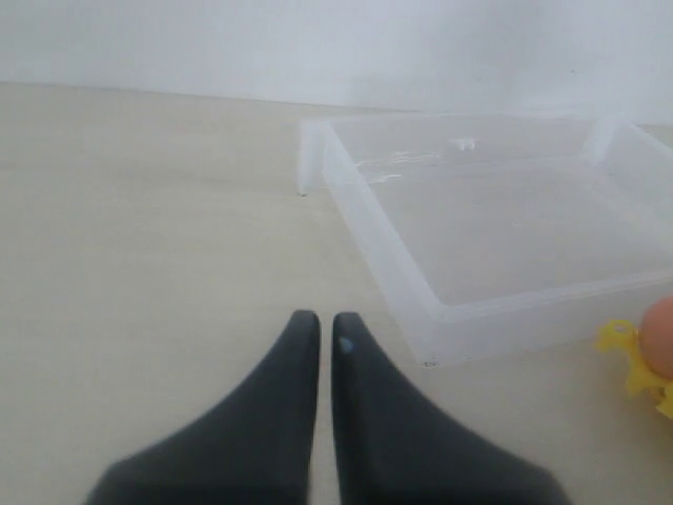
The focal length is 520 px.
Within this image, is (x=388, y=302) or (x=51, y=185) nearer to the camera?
(x=388, y=302)

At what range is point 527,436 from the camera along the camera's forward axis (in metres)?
0.26

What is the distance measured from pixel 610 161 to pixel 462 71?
6.21 inches

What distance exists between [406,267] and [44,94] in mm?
436

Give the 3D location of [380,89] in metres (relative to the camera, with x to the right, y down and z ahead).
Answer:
(0.045, -0.138, 0.515)

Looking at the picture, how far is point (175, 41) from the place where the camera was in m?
0.49

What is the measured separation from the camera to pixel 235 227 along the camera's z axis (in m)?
0.37

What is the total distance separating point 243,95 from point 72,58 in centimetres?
16.8

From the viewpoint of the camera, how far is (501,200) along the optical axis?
411 mm

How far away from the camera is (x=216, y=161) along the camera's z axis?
43.8 cm

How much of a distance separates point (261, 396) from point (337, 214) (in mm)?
306

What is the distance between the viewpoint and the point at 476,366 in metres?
0.29

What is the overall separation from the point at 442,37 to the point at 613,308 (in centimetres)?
29.9

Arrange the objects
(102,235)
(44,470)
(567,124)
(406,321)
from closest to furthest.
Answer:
(44,470) → (406,321) → (102,235) → (567,124)

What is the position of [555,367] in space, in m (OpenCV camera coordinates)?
(0.122, 0.077, 0.289)

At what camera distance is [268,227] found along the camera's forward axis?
0.37 meters

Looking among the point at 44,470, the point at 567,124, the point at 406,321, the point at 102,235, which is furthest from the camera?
the point at 567,124

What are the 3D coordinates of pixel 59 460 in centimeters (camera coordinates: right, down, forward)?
(-12.3, 10.3, 23.3)

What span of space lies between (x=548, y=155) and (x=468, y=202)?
4.57 inches

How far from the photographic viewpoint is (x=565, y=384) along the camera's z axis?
0.28 metres

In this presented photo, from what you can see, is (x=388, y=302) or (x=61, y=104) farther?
(x=61, y=104)

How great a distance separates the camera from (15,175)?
0.41 m

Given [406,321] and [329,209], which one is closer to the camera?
[406,321]
